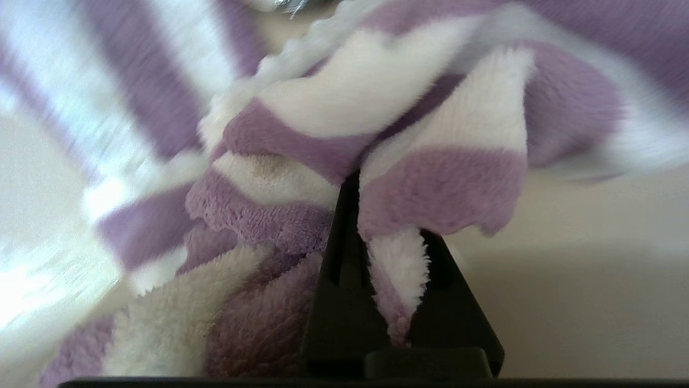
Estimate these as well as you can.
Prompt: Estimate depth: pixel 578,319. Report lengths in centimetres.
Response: Approx. 15.4 cm

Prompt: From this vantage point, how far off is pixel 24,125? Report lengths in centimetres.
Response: Approx. 17.1 cm

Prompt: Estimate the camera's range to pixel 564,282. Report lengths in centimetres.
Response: Approx. 15.7 cm

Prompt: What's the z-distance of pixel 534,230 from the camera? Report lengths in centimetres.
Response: Approx. 15.9 cm

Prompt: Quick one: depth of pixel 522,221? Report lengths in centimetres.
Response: Approx. 16.0 cm

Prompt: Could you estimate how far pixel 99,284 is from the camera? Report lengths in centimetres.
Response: Approx. 18.5 cm

